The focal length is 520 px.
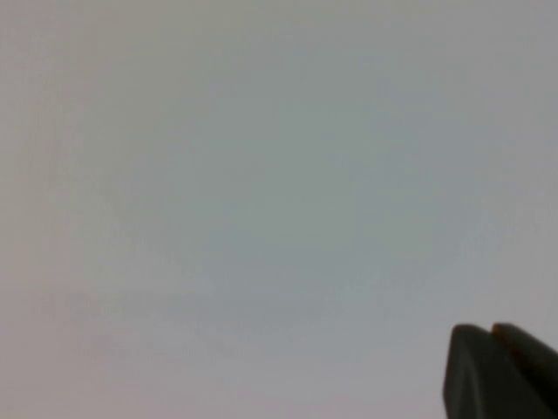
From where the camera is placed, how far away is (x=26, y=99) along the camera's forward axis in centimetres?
32.2

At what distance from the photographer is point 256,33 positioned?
1.047 feet

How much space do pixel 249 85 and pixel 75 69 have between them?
10.6 centimetres

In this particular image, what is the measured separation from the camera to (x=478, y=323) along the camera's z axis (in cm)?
34.6

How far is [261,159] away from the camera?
32.9 centimetres

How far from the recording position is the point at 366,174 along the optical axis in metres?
0.331

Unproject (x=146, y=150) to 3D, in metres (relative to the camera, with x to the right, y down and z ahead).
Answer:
(-0.078, -0.040, 0.327)

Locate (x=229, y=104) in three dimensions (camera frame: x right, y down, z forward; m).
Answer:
(-0.026, -0.069, 0.324)

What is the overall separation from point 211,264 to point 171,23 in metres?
0.151

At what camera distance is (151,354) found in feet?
1.142

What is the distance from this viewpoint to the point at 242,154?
328 mm

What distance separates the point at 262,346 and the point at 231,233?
7.8 cm

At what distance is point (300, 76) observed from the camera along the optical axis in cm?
32.2

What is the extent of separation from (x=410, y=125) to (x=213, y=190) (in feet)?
0.426

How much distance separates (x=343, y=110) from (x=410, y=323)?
0.476ft

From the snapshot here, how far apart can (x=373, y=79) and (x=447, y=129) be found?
5.6cm

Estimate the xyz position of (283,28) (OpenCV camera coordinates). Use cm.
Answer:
(0.7, -11.3, 32.0)

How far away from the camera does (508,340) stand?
10.5 centimetres
